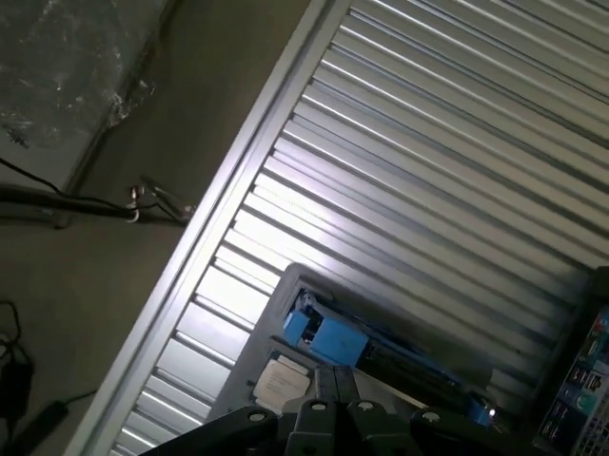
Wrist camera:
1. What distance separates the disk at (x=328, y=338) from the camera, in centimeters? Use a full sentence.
The disk at (x=328, y=338) sits 19.4cm from the camera.
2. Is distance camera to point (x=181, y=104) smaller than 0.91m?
No.
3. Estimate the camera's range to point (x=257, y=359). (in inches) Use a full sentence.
In camera coordinates, point (x=257, y=359) has a depth of 13.6in.
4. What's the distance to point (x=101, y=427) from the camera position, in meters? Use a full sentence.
Along the camera's viewing axis, point (x=101, y=427) is 0.353m out.
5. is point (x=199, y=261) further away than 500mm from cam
No.
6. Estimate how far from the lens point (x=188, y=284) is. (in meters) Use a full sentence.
Measured from the camera, point (x=188, y=284) is 0.359m away.
